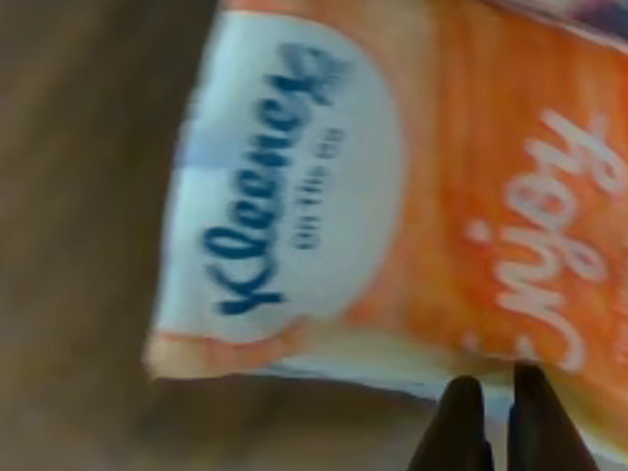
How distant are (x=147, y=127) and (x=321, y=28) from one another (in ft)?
0.138

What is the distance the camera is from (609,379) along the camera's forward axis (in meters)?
0.090

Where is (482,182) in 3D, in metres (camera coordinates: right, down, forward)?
(0.019, -0.006, 0.090)

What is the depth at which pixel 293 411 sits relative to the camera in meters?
0.124

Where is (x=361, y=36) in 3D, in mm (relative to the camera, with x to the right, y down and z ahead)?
(5, -22, 90)

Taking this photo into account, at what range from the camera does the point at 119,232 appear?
0.126 metres

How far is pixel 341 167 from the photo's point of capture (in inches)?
3.64

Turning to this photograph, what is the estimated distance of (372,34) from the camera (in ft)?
0.296

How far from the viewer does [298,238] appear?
94mm

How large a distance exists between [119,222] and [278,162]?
0.135 ft

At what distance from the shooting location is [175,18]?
4.83 inches

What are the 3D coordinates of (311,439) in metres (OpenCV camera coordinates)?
(0.000, 0.029, 0.124)

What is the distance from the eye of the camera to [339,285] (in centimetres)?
9.5

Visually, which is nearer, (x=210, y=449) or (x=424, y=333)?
(x=424, y=333)

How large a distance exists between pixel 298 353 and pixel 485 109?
0.035 metres

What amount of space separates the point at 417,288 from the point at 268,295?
1.7 centimetres

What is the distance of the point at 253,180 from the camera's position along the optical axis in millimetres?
93

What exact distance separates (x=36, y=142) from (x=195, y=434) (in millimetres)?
48

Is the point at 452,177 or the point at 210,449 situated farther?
the point at 210,449

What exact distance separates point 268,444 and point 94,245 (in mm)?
38
